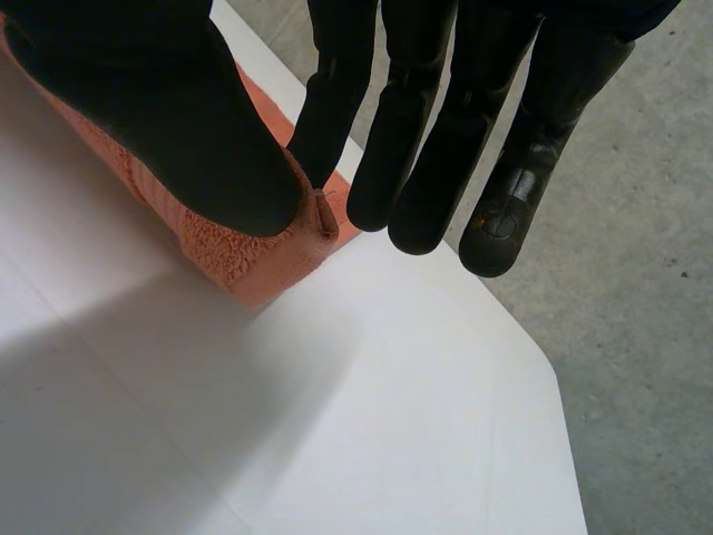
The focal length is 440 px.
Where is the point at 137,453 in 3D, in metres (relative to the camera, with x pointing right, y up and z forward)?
(-0.075, -0.066, 0.152)

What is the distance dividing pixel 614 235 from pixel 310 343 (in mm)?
508

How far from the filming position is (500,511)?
0.943ft

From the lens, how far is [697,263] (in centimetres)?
56.5

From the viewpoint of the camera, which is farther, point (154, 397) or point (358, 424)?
point (358, 424)

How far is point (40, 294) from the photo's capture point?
16.4cm

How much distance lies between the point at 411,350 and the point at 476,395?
0.268 ft

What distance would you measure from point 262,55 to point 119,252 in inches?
19.89

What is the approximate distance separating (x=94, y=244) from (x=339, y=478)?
15.7 cm

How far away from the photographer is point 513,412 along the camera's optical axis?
0.411 meters

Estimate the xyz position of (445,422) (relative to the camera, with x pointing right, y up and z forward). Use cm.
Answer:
(6.5, -11.2, 30.7)

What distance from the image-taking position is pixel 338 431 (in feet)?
0.740

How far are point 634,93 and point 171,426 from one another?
62.1cm

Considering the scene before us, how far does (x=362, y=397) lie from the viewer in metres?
0.258

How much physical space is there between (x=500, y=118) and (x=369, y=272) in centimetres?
34.1

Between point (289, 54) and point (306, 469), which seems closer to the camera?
point (306, 469)

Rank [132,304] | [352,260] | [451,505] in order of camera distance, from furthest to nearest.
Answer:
[352,260] > [451,505] > [132,304]

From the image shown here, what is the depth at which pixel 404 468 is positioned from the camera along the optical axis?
0.803 ft

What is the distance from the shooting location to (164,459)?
15.7 cm

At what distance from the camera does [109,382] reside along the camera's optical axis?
16.1 cm

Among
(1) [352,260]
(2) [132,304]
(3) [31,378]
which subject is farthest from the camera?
(1) [352,260]

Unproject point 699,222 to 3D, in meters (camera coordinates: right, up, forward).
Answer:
(0.440, 0.053, 0.552)

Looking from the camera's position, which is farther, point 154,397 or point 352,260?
point 352,260
